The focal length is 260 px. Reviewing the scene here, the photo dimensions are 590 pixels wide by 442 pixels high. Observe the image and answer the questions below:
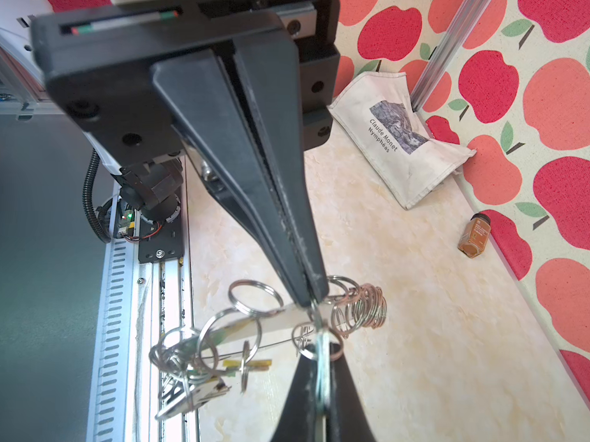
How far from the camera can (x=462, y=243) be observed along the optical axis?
0.597 metres

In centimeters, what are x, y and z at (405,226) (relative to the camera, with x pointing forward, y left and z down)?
(61.6, -27.2, 1.1)

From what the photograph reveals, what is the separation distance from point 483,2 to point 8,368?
3.694 ft

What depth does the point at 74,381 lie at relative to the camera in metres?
0.412

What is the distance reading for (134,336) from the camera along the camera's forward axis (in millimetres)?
445

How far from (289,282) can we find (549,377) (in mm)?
726

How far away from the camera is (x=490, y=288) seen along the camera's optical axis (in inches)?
22.48

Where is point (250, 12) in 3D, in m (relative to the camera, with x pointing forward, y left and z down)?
(0.088, 0.015, -0.066)

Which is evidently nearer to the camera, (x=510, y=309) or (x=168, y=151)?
(x=168, y=151)

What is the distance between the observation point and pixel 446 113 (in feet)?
2.480

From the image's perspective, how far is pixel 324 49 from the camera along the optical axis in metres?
0.114

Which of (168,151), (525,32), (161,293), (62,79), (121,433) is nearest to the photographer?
(62,79)

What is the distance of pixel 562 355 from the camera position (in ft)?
1.772

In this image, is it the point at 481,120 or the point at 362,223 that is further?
the point at 481,120

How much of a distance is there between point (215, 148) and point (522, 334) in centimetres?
73.1

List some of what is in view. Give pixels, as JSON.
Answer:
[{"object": "keys", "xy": [195, 394]}]

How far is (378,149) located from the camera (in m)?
0.663

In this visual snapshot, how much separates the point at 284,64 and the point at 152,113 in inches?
1.91
